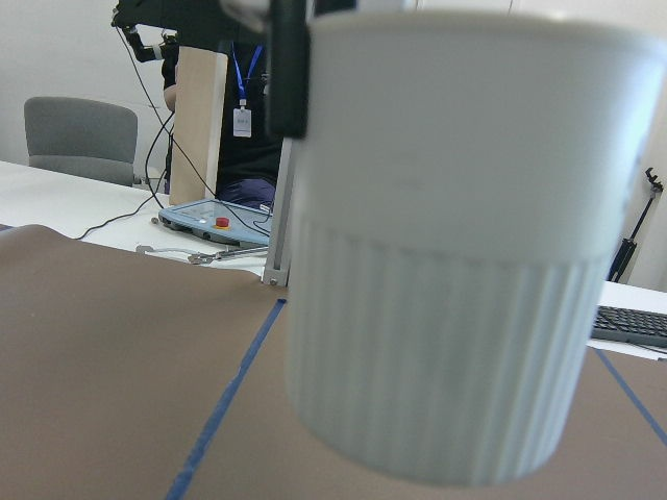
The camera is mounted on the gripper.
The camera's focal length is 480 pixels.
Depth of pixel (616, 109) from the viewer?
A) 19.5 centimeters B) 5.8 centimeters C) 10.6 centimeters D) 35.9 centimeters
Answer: C
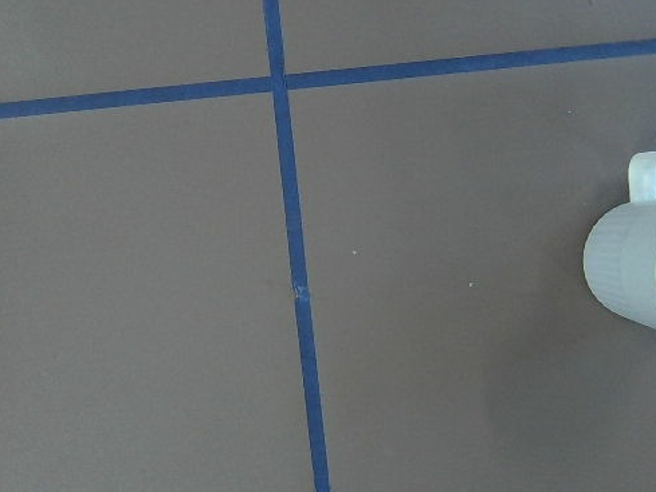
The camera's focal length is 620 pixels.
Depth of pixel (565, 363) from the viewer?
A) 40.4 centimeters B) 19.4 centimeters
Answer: A
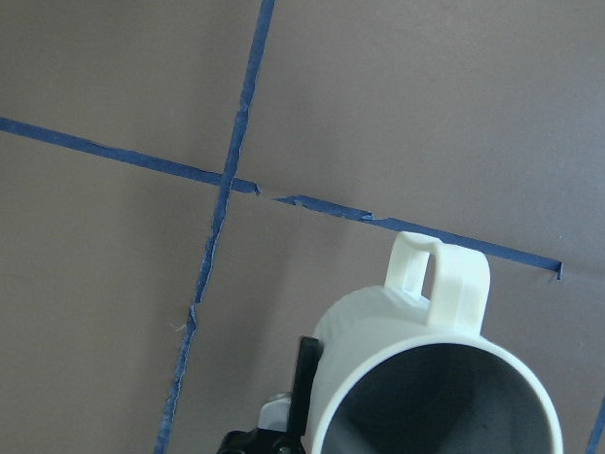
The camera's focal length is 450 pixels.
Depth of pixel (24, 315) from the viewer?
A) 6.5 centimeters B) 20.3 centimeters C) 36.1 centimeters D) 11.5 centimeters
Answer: C
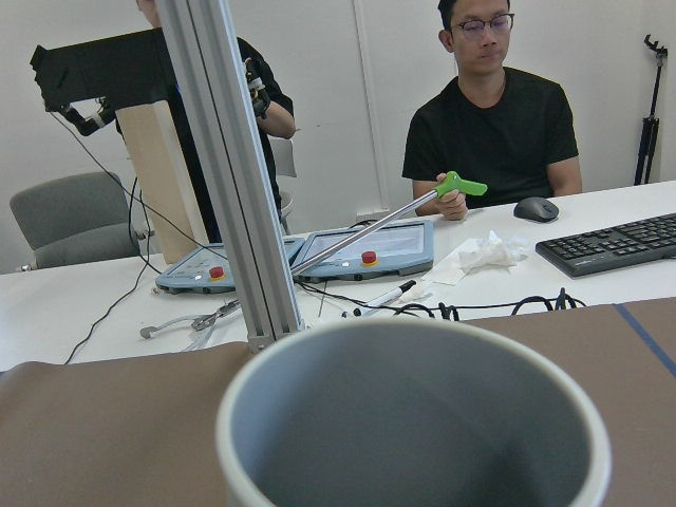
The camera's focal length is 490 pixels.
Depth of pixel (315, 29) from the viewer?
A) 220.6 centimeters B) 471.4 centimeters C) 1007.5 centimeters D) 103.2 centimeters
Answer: A
